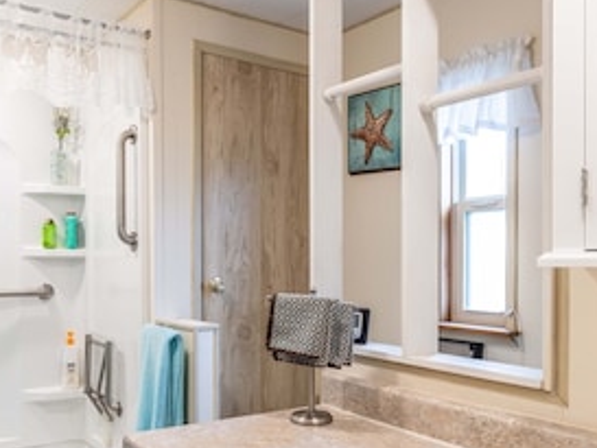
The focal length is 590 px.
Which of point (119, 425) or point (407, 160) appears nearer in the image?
point (407, 160)

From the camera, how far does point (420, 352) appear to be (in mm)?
1384

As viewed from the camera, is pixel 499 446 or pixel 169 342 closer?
pixel 499 446

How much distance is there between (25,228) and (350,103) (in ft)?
6.11

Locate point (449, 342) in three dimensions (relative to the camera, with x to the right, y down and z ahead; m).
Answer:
(0.58, 0.46, 2.24)

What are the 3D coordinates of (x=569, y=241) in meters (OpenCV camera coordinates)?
(0.45, 0.03, 0.99)

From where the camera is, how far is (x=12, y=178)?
320 centimetres

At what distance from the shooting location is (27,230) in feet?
10.5

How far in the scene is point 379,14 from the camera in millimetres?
2686

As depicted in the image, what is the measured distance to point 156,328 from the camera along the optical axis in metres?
2.39

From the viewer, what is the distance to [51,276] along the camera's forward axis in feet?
10.8

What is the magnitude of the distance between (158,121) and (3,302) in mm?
1448

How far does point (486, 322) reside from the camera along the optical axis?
2.18 metres

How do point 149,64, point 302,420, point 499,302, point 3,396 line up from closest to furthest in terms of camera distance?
1. point 302,420
2. point 499,302
3. point 149,64
4. point 3,396

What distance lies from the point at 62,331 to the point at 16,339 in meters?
0.24

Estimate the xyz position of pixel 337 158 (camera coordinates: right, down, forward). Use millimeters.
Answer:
(108, -173, 1658)

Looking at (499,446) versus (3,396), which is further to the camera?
(3,396)

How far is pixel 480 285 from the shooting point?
2.25m

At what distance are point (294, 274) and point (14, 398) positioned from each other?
5.50 ft

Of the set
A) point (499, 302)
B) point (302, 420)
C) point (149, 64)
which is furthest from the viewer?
point (149, 64)

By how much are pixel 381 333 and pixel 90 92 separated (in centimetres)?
155

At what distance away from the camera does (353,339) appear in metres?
1.40

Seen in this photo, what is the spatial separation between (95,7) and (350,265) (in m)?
1.60
